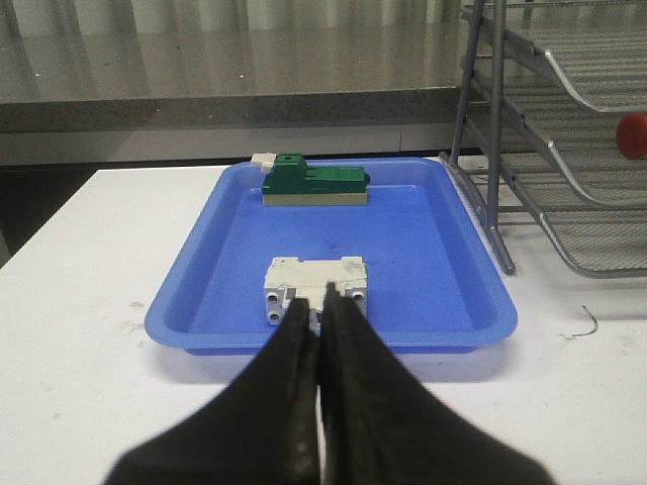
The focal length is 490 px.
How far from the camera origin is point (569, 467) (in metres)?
0.274

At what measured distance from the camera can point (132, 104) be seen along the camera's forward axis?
25.84 inches

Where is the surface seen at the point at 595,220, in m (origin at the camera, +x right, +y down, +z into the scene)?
(0.273, 0.001, 0.502)

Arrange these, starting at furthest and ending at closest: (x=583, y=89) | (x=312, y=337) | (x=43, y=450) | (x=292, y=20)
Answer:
1. (x=292, y=20)
2. (x=583, y=89)
3. (x=43, y=450)
4. (x=312, y=337)

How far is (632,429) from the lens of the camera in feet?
0.958

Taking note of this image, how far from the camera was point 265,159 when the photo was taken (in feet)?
1.851

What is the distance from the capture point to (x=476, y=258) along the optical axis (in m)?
0.406

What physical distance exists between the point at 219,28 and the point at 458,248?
0.981m

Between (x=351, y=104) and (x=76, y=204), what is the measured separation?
14.28 inches

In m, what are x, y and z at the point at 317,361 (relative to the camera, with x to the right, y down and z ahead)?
(-0.001, 0.032, 0.112)

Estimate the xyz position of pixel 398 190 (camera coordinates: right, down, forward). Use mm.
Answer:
(89, -35, 589)

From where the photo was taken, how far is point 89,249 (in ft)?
1.644

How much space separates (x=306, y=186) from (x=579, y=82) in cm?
28.2

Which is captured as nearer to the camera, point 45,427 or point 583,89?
point 45,427

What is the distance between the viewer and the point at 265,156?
0.572 meters

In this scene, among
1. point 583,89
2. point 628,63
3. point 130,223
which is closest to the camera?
point 583,89

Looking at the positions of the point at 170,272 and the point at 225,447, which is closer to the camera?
the point at 225,447

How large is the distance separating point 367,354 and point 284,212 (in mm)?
465

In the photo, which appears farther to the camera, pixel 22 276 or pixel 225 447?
pixel 22 276

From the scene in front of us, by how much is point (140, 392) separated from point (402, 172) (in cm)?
38.3

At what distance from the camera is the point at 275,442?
6.3 centimetres

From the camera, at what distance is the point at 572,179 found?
0.349m

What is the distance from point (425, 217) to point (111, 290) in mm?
314
